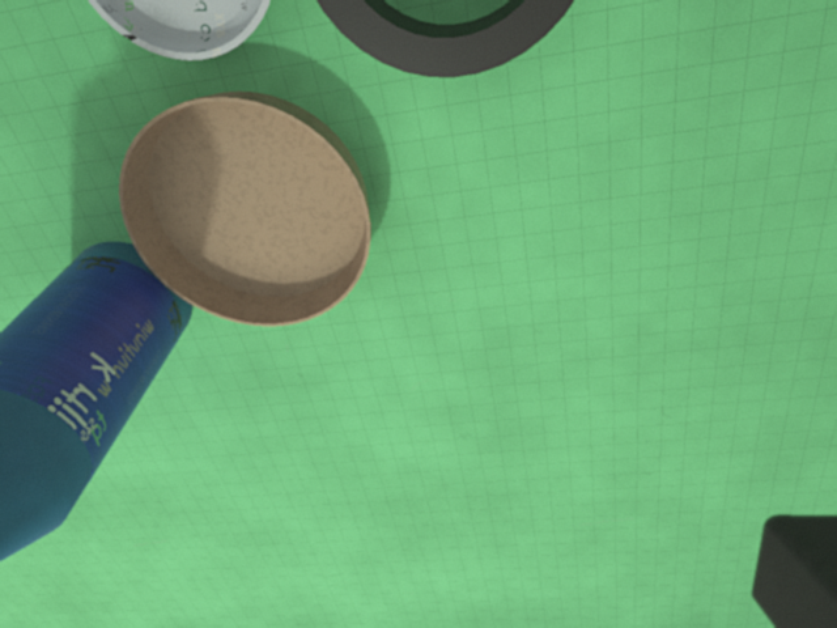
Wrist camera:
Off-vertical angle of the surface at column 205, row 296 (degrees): 10
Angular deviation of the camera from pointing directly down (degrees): 36
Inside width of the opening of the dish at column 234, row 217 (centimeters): 10.7
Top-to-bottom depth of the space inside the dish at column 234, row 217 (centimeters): 1.9
